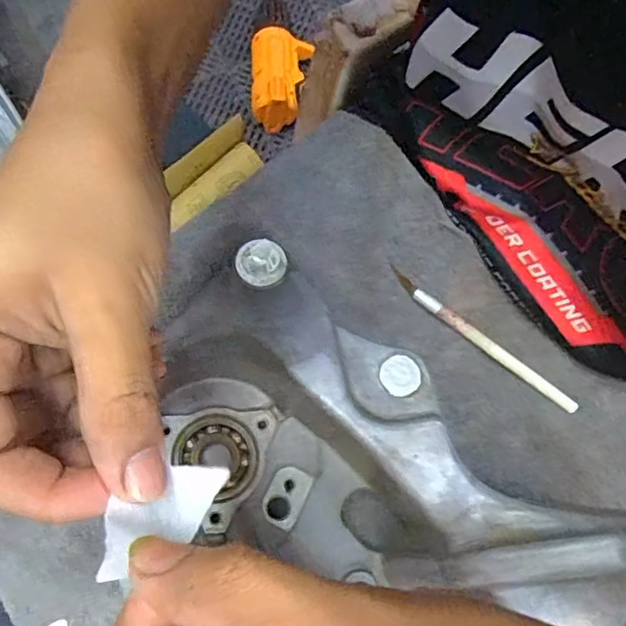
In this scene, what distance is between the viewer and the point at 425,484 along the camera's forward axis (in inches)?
10.33

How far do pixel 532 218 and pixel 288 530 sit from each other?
0.23 meters

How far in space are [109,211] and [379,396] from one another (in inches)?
6.85

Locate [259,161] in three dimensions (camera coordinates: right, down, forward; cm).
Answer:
(-8.2, -22.4, 82.1)

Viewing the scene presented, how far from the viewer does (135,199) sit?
159 millimetres

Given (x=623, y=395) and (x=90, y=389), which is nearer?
(x=90, y=389)

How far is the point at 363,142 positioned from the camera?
36.7cm

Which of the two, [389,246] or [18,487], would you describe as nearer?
[18,487]

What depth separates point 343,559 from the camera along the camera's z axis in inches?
11.36

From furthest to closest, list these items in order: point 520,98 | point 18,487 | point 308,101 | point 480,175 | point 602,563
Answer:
point 308,101 → point 480,175 → point 520,98 → point 602,563 → point 18,487

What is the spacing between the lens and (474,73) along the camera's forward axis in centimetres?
27.8

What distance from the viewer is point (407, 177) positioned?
349mm

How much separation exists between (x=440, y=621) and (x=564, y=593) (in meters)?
0.16

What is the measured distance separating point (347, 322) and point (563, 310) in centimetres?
12.8

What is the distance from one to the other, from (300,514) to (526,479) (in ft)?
0.43

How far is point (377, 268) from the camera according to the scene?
355 mm

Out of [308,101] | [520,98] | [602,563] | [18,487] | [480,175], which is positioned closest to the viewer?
[18,487]

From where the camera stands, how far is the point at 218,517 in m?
0.29

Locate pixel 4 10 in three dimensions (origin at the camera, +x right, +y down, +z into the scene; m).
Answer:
(-0.514, -0.503, 0.906)

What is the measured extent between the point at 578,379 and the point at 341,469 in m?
0.16

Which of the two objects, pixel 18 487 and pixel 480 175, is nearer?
pixel 18 487

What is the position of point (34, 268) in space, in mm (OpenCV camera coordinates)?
(-74, -12, 143)

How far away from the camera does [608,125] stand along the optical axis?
25.8 cm
